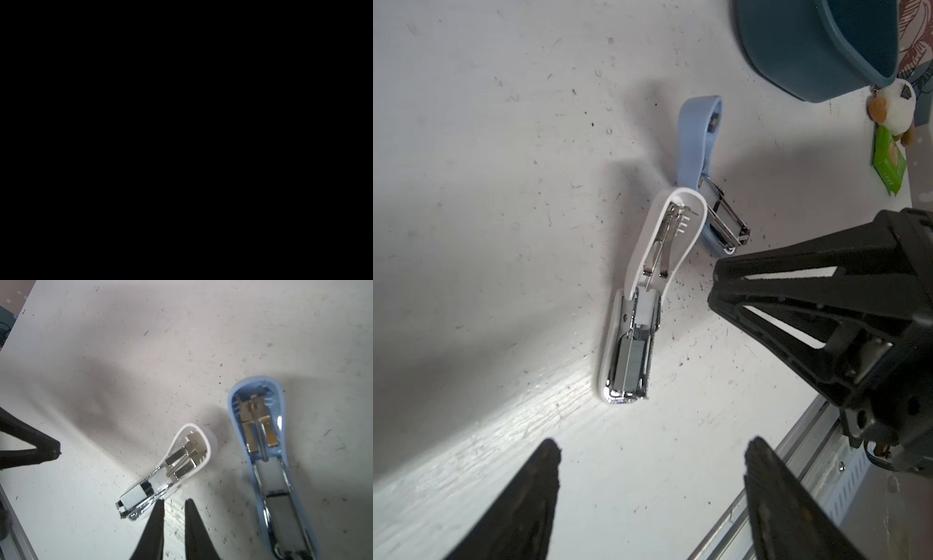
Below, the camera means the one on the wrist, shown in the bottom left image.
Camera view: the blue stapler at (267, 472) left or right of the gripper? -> right
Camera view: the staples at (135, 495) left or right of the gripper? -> left
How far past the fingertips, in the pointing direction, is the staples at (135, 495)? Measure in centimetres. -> about 3.2 centimetres
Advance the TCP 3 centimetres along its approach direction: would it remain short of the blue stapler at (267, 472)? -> no
